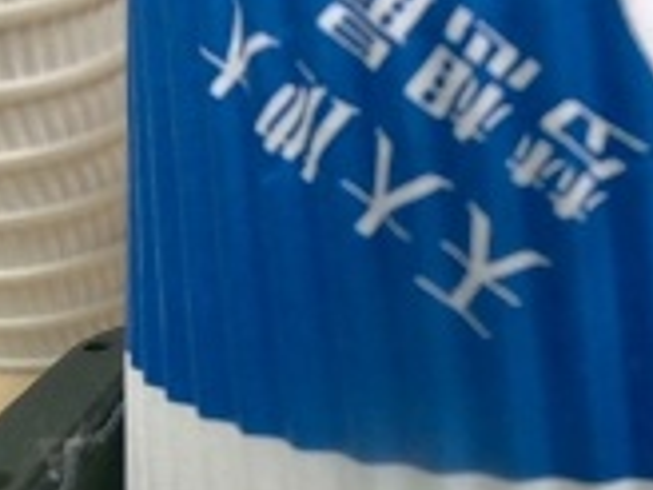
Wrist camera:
Which has the larger depth value, the spot at 101,432 or the cup seen at 555,233? Format: JSON
=> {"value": "spot at 101,432"}
How far off is the spot at 77,161 from whoever took this picture (cm)? Format: JSON
=> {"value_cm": 18.7}
In this image, which is closer: the spot at 639,21 or the spot at 41,57? Format: JSON
=> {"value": "spot at 639,21"}
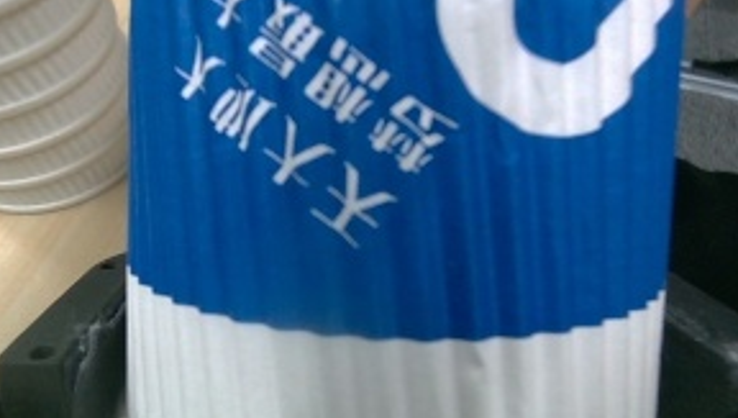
Which has the larger depth value, the spot at 106,285 or the cup seen at 388,255? Format: JSON
=> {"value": "spot at 106,285"}
How far off is the spot at 518,291 from whoever took this picture (cm)? Format: JSON
=> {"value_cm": 5.3}
In this image, which is closer: the spot at 224,32 or the spot at 726,103? Format: JSON
=> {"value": "spot at 224,32"}
